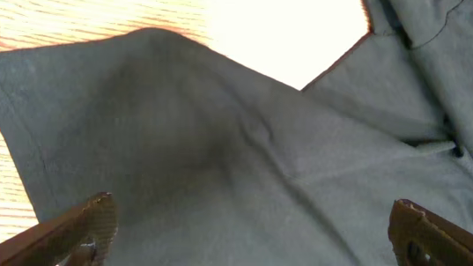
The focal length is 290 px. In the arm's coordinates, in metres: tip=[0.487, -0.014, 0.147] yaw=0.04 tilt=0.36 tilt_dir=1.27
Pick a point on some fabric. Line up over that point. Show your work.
Fabric: pixel (255, 172)
Where the gripper would land: (232, 126)
Offset right in the picture ≈ 0.021 m
Offset up in the picture ≈ -0.042 m
Picture right, in the arm's axes = (cos(yaw), sin(yaw)) = (cos(0.04), sin(0.04)) = (0.999, 0.040)
Picture up, in the arm's axes = (-sin(yaw), cos(yaw)) = (-0.040, 0.999)
Move = offset right × picture right + offset up × picture up = 0.021 × (0.999, 0.040) + (-0.042) × (-0.040, 0.999) = (0.023, -0.041) m
Goal = tip + move = (0.487, -0.014) + (0.023, -0.041) = (0.510, -0.055) m
Length of the move = √(0.023² + (-0.041)²) = 0.047 m
Already lined up (within 0.02 m)? 0.047 ≥ 0.02, so no
